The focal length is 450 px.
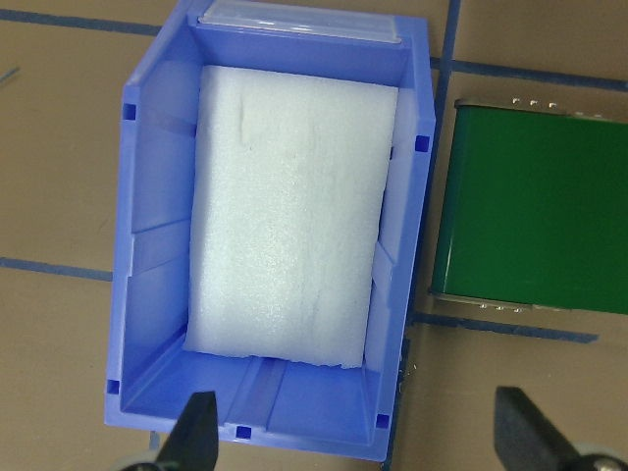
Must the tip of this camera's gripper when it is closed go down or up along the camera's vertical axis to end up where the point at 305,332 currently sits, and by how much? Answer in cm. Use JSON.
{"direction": "down", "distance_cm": 3.3}

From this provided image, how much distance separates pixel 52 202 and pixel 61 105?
95mm

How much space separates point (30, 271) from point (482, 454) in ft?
1.626

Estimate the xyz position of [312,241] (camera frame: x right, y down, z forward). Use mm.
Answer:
(-5, 7, 414)

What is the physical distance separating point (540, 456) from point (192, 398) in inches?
3.86

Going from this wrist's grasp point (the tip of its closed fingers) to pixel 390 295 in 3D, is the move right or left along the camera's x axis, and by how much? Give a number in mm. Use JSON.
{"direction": "right", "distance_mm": 37}

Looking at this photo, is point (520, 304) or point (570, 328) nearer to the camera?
point (520, 304)

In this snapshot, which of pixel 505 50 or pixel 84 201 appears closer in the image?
pixel 505 50

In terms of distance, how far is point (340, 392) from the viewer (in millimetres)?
392

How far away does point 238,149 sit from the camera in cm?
40.7

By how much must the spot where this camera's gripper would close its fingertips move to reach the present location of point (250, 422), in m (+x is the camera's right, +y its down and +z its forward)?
(-0.062, 0.080, 0.175)

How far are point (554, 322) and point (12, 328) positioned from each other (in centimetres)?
54.8

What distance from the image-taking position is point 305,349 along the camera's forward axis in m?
0.425

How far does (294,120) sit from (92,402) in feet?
1.174

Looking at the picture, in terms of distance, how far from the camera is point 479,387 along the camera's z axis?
0.454 metres

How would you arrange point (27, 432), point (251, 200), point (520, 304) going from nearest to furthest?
point (520, 304), point (251, 200), point (27, 432)

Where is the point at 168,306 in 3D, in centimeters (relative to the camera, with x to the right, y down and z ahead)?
(-13.0, 6.2, 39.3)

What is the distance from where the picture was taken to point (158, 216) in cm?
35.7

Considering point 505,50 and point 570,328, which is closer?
point 505,50

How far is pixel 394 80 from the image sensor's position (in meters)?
0.393

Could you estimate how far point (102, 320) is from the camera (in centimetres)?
46.2

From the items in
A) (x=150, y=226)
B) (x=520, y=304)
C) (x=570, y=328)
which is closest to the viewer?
(x=150, y=226)

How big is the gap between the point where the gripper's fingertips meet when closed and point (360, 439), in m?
0.196

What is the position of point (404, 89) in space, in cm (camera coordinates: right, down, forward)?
(7.0, -11.7, 36.5)

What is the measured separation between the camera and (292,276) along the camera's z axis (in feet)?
1.374

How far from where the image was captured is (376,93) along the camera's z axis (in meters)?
0.397

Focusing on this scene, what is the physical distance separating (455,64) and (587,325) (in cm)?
28.2
